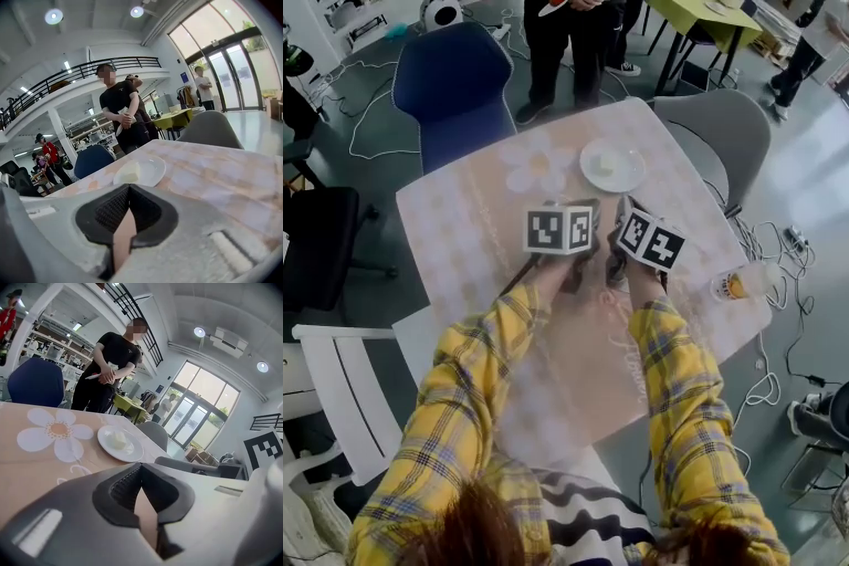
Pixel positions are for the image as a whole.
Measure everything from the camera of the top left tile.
The plate at (141, 171) and the surface at (163, 183) sit about 0.08 meters from each other.
The real-world distance between the surface at (114, 143) and the surface at (66, 96) is approximately 2.20 meters.
The plate at (141, 171) lies at roughly 0.23 meters from the camera.
The surface at (66, 96) appears at a camera distance of 1.75 meters.
In the comparison between the surface at (148, 106) and the surface at (152, 82), the closer to the camera is the surface at (152, 82).
When the surface at (75, 101) and the surface at (163, 183) are compared by distance to the camera, the closer is the surface at (163, 183).
